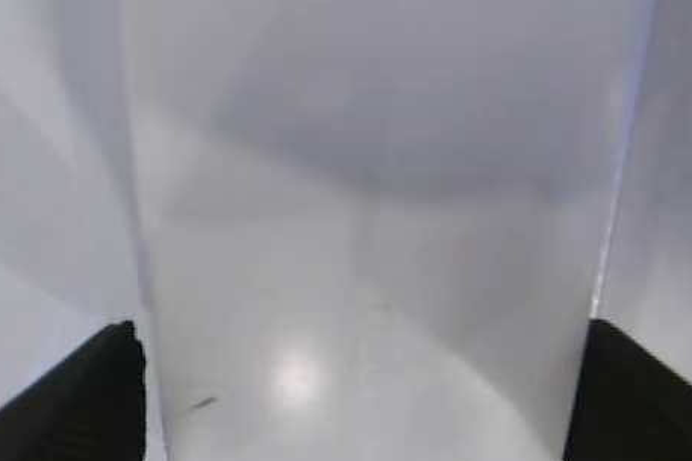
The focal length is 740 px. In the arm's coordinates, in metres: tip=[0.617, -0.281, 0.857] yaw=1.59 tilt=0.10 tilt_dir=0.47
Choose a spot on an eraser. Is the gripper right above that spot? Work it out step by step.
Eraser: pixel (371, 257)
Where the gripper would land: (352, 368)
Offset right in the picture ≈ 0.002 m
Offset up in the picture ≈ 0.025 m
Picture right, in the arm's axes = (cos(yaw), sin(yaw)) = (cos(1.59), sin(1.59)) = (-0.019, 1.000)
Picture up, in the arm's axes = (-sin(yaw), cos(yaw)) = (-1.000, -0.019)
Move = offset right × picture right + offset up × picture up = 0.002 × (-0.019, 1.000) + 0.025 × (-1.000, -0.019) = (-0.025, 0.002) m
Goal = tip + move = (0.617, -0.281) + (-0.025, 0.002) = (0.592, -0.279) m
Length of the move = √((-0.025)² + 0.002²) = 0.025 m
Lined up (within 0.02 m)? 0.025 ≥ 0.02, so no
